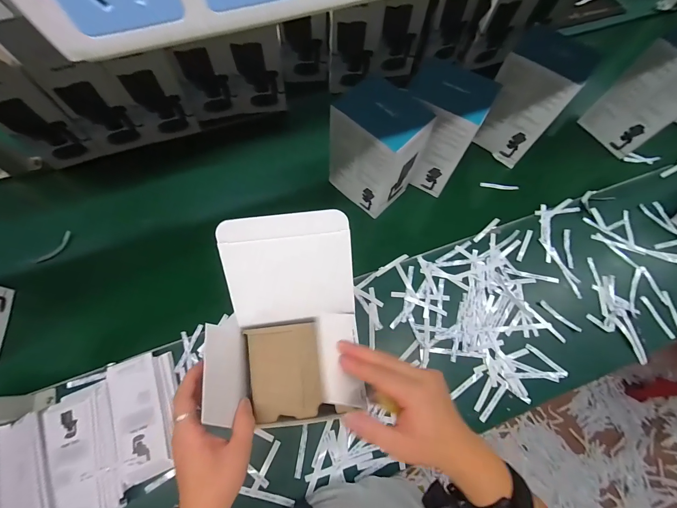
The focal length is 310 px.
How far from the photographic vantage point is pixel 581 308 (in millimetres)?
640

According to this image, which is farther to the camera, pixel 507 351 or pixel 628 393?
pixel 628 393

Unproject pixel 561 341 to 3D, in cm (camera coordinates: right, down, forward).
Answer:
(44.1, 17.4, 60.7)

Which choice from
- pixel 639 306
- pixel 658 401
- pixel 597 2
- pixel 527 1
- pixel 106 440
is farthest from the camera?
pixel 658 401

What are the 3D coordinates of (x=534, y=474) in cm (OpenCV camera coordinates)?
(71.9, 80.9, 112.4)

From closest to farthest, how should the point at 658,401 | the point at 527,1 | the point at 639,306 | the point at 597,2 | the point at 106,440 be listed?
the point at 106,440 < the point at 639,306 < the point at 527,1 < the point at 597,2 < the point at 658,401

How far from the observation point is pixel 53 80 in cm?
56.4

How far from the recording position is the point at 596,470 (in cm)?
113.1

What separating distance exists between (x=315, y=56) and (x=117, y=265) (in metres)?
0.730

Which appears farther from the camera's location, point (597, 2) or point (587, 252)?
point (597, 2)

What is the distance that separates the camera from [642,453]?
3.800 feet

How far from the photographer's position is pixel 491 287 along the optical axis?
25.30 inches

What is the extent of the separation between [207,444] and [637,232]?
93.8cm

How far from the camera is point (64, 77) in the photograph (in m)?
0.569

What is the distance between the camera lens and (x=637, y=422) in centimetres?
119.7

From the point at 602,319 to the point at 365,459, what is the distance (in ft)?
1.813

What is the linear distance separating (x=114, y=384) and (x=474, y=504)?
571 millimetres

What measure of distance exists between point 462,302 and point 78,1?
26.03 inches

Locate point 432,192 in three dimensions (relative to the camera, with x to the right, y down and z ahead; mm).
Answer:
(222, -147, 728)

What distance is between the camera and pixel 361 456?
534mm

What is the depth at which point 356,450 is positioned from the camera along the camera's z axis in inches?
21.14

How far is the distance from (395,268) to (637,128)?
2.227ft
